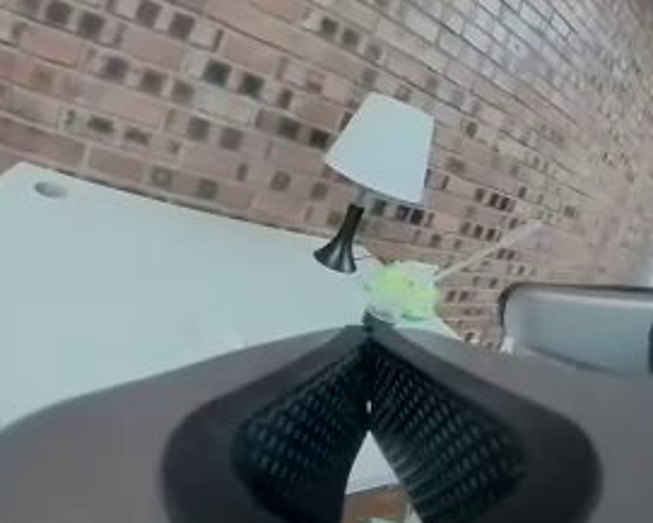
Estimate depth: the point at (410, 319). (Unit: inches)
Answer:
The camera is 25.5in from the point at (410, 319).
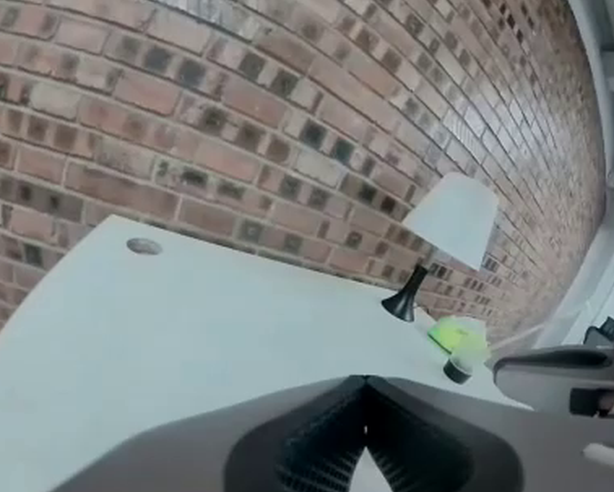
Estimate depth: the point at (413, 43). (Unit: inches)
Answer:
The camera is 17.6in from the point at (413, 43).
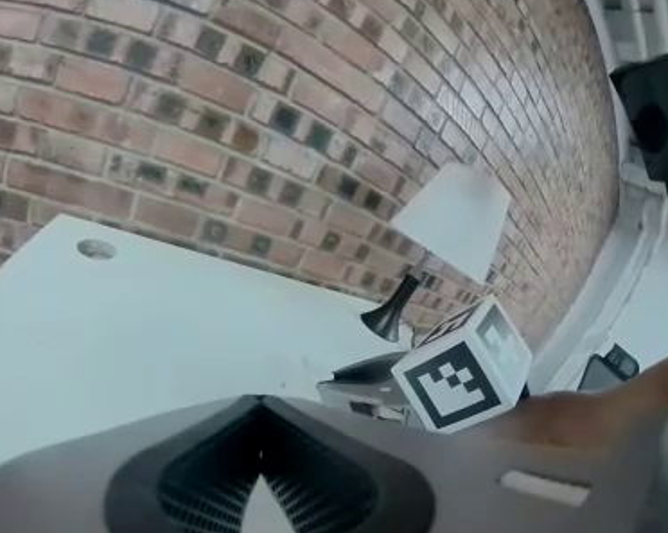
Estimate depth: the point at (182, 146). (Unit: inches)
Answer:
The camera is 14.3in from the point at (182, 146).
